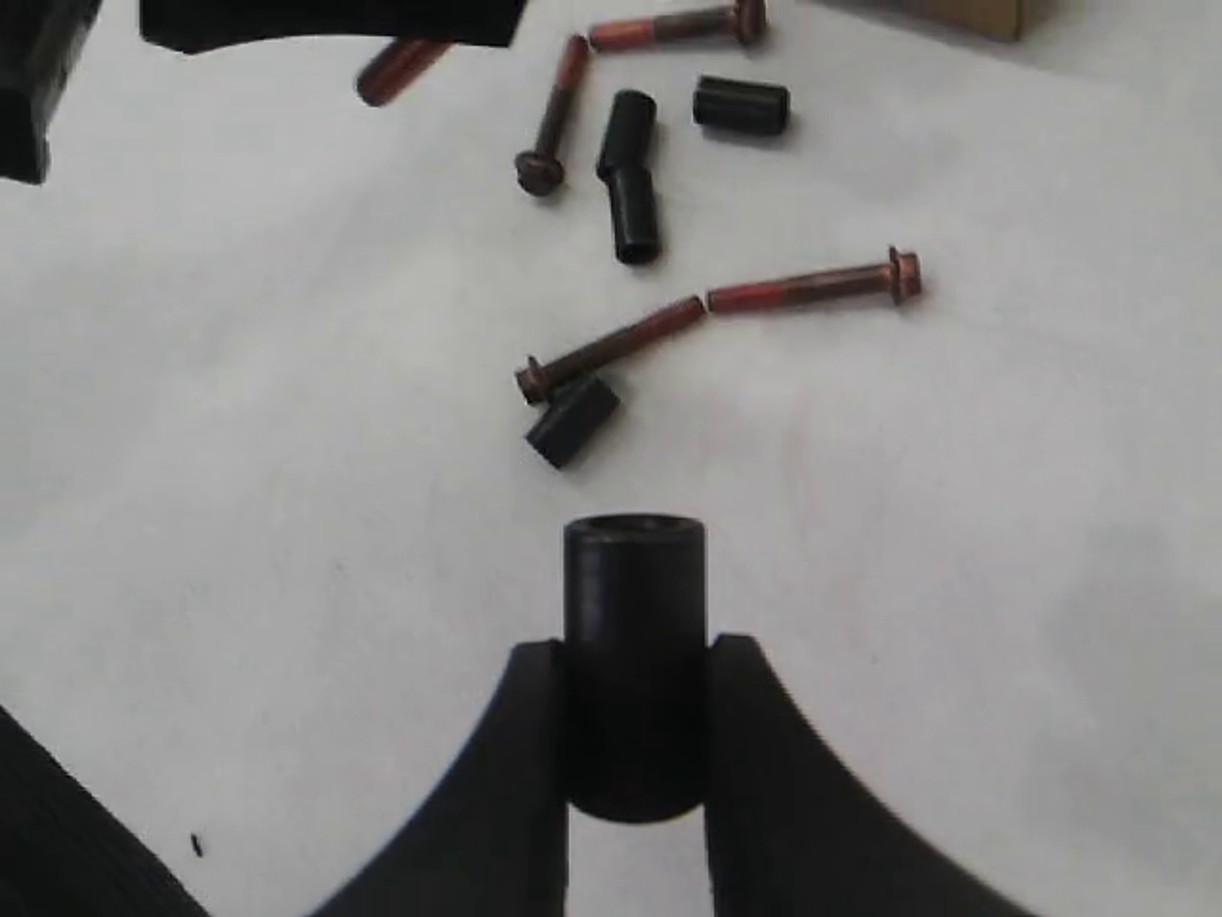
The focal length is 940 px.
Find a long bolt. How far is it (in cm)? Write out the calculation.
Position in the image: (537, 381)
Edge pixels: (519, 388), (698, 297)
Span in pixels = √((698 - 519)² + (388 - 297)²) = 201 px
Actual span ≈ 7.0 cm
Distance = focal length · actual span / span in pixels = 940 · 7.0 / 201 = 32.7 cm
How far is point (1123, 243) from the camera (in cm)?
30.1
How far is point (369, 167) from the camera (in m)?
0.395
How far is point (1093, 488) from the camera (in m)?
0.282
